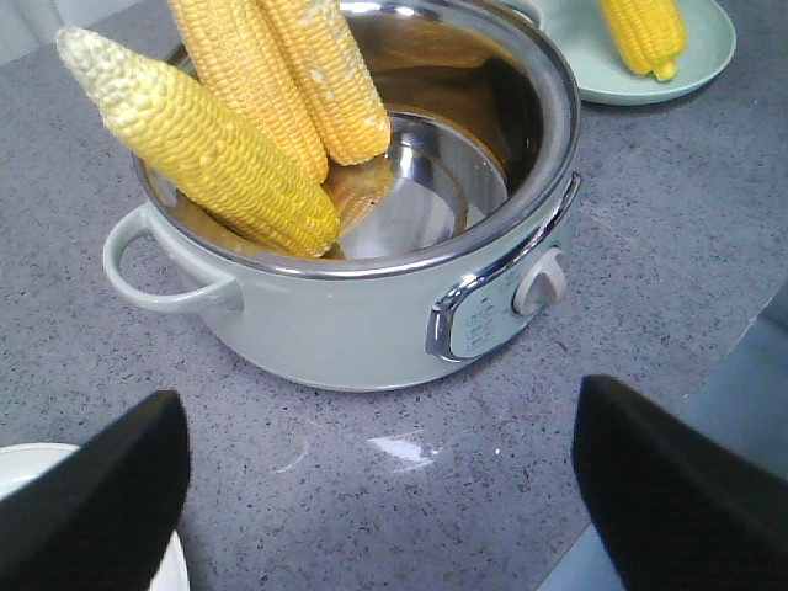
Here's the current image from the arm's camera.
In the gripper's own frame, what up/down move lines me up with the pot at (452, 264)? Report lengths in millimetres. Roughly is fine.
down by 24
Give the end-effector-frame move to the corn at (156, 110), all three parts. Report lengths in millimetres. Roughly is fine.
left by 89 / up by 41 / forward by 157
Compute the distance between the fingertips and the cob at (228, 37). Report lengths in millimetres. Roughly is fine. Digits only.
274
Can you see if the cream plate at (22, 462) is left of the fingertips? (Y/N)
Y.
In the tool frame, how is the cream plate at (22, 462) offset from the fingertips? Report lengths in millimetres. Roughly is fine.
left by 191 / down by 146 / forward by 173
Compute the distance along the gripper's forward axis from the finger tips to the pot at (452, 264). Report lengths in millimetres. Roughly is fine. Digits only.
150
